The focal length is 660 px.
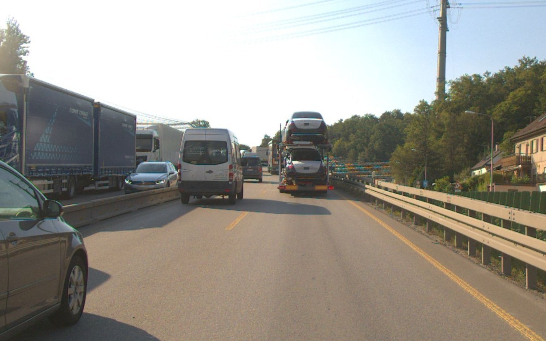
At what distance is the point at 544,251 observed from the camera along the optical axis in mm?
7346

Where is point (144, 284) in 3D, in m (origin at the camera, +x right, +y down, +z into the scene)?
(-1.59, 1.36, 8.34)

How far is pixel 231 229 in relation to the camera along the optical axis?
14.7 meters

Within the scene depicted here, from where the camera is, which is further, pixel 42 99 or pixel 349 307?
pixel 42 99

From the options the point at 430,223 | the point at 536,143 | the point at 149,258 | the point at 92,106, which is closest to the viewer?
the point at 149,258

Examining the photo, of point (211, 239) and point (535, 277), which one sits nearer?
point (535, 277)

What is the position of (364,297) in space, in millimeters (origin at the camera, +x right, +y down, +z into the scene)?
(1042, 1377, 7427)

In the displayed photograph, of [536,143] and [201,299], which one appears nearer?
[201,299]

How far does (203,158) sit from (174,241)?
9928mm

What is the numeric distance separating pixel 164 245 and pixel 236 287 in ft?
13.7

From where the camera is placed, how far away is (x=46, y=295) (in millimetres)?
5551

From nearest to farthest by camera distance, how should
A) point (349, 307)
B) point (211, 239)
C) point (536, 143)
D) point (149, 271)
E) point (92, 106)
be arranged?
1. point (349, 307)
2. point (149, 271)
3. point (211, 239)
4. point (92, 106)
5. point (536, 143)

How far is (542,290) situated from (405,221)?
31.0 ft

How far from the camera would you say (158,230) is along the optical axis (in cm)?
1476

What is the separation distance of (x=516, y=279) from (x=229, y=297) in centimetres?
398

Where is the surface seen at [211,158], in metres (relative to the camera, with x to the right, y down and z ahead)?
(-2.07, -0.40, 22.48)

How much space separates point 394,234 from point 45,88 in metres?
14.3

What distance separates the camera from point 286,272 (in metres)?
9.09

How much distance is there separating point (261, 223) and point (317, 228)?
1.86 meters

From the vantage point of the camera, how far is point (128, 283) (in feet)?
27.3

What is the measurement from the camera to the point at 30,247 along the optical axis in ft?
16.6

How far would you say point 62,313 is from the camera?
595cm

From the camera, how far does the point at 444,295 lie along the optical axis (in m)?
7.50
